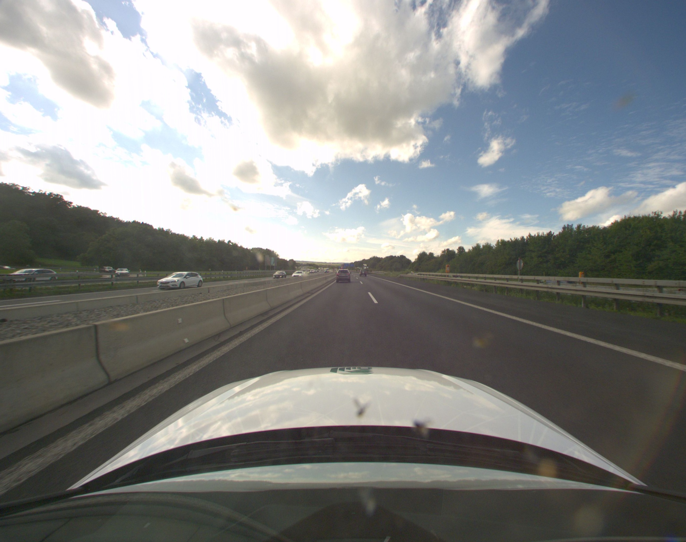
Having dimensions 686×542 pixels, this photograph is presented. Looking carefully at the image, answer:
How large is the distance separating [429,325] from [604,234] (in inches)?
2440

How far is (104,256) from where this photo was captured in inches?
2871

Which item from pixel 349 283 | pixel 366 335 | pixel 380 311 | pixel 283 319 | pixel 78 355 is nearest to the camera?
pixel 78 355

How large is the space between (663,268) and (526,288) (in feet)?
149

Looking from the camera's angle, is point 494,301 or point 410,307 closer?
point 410,307

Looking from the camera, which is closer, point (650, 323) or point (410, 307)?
point (650, 323)

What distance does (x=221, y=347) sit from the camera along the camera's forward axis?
204 inches

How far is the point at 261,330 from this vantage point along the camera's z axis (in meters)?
6.70

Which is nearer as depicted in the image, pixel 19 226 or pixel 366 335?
pixel 366 335

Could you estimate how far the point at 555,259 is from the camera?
53.5 metres

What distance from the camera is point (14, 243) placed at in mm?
78057

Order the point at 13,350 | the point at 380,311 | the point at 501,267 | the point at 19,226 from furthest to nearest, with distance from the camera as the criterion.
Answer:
1. the point at 19,226
2. the point at 501,267
3. the point at 380,311
4. the point at 13,350

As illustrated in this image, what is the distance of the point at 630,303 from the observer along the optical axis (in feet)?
31.1

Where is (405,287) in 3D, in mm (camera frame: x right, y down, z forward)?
(4993, 1520, 22243)

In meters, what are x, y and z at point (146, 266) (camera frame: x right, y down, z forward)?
(-55.84, -0.74, 71.14)

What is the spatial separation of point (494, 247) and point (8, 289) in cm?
8660

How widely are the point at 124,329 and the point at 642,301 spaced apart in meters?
14.9

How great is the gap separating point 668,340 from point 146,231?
89.9m

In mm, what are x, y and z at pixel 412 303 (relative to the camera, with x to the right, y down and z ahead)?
(2943, 1514, 11688)

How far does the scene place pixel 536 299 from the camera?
39.6ft

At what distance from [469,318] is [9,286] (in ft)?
81.3

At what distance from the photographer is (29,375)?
2.88 m

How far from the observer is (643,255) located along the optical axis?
4109 cm
